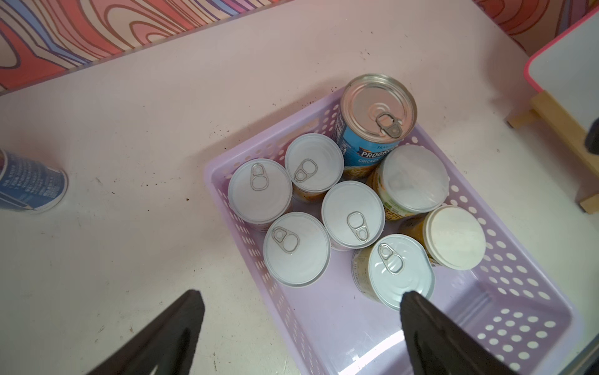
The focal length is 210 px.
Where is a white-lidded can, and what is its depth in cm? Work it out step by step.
Pixel: (352, 212)
Endpoints: (323, 224), (382, 205)
Size in pixels = √((382 − 323)² + (224 − 205)²) = 62 px
Actual size ≈ 7.5 cm
Depth = focal length × actual size ÷ size in pixels = 210 × 7.5 ÷ 62 = 25.4 cm
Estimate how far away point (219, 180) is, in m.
0.24
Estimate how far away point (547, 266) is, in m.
0.30
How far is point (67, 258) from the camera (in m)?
0.27
